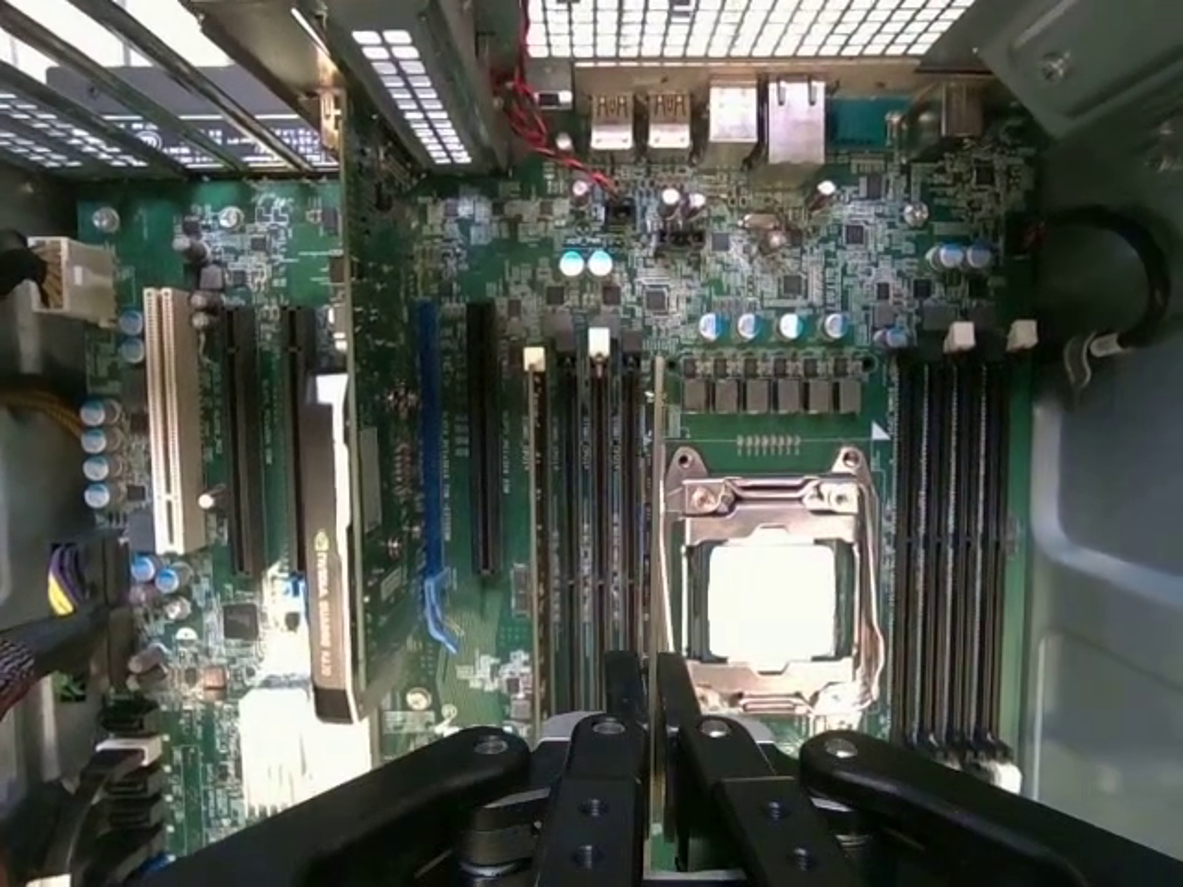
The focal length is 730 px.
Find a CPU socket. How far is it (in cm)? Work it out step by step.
Location: (769, 614)
Endpoints: (770, 477), (770, 714)
Size in pixels = 714 - 477 = 237 px
Real size ≈ 8.2 cm
Distance = focal length · real size / size in pixels = 730 · 8.2 / 237 = 25.3 cm
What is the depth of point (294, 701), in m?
0.247
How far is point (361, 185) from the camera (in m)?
0.181
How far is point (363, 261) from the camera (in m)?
0.181
